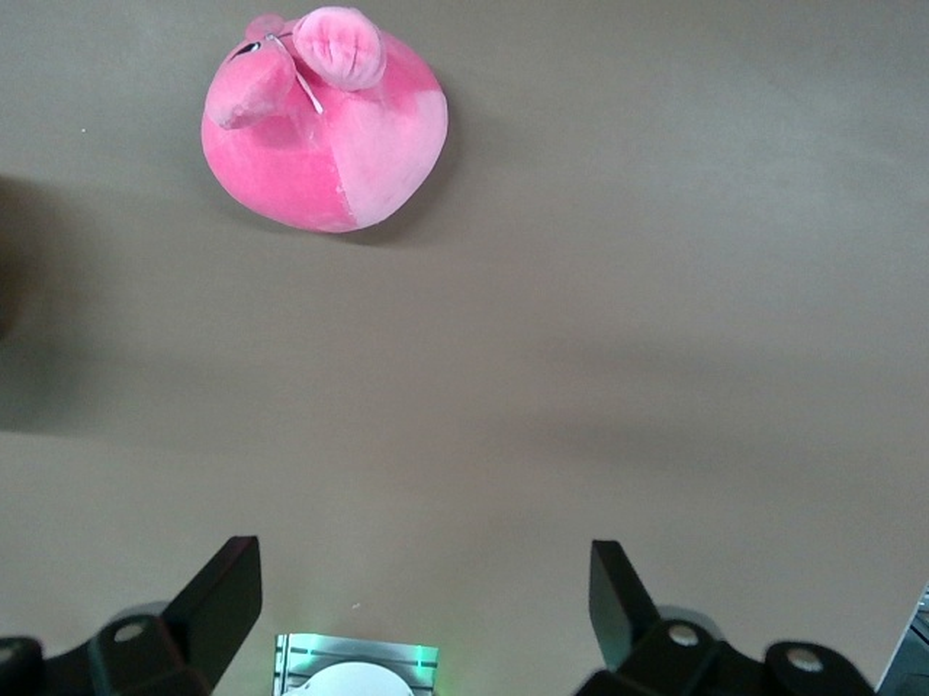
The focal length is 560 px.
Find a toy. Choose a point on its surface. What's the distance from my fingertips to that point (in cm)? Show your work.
Where the fingertips would meet: at (431, 554), depth ~ 16.4 cm
Toy: at (324, 129), depth ~ 37.2 cm
Ahead = object depth - fingertip depth = 37.2 - 16.4 = 20.8 cm
Right of the fingertips ~ -8.5 cm
Down from the fingertips ~ -20.7 cm
Distance = sqrt(ahead**2 + right**2 + down**2) = sqrt(20.8**2 + (-8.5)**2 + (-20.7)**2) = 30.6 cm
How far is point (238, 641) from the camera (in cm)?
13.4
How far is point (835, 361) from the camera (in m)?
0.593
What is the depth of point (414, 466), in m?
0.608
